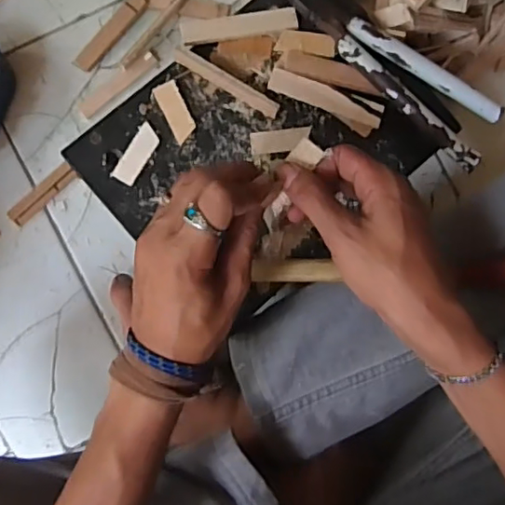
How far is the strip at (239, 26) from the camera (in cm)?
48.4
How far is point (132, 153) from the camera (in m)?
0.467
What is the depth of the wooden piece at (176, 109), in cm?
47.2
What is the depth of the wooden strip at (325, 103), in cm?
47.8
